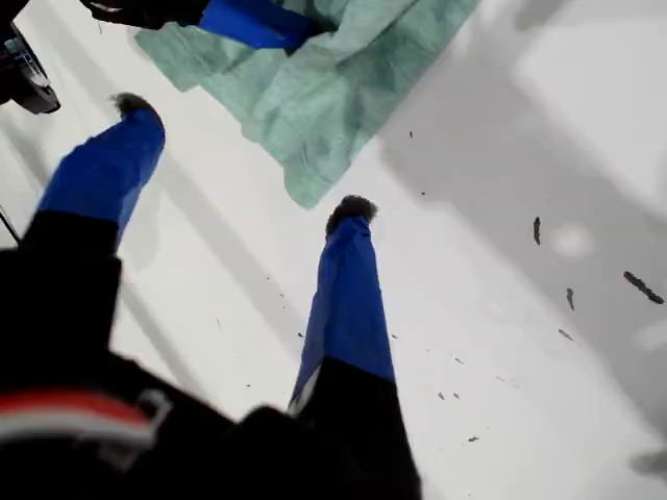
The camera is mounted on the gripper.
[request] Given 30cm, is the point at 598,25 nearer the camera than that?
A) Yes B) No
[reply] A
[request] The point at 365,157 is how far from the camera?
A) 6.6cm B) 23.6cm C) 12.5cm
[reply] B
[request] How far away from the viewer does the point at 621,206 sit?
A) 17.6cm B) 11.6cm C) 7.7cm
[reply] A
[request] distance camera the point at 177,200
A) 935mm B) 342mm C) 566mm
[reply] B
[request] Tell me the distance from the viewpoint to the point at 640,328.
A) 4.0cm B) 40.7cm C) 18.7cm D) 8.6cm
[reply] C
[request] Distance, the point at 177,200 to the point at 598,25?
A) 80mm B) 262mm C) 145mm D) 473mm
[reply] B
